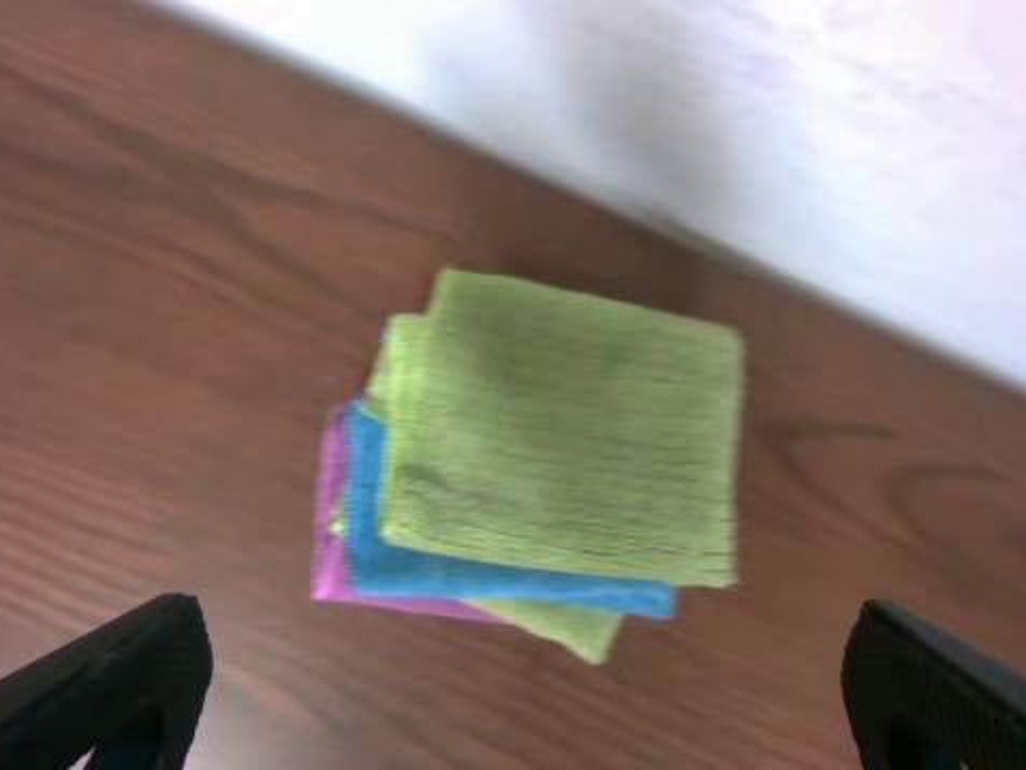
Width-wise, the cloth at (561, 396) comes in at 156 millimeters.
